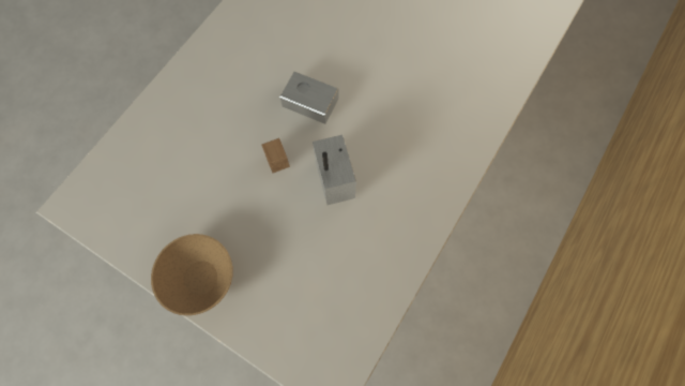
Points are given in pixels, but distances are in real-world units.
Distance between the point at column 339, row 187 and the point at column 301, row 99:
17.1 cm
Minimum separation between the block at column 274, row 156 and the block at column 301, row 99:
6.5 cm
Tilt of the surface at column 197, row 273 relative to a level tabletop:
0 degrees
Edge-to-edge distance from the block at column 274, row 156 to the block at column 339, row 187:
3.9 cm
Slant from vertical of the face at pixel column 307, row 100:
89 degrees
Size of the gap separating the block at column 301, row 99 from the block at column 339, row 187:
5.9 cm
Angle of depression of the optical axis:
71 degrees
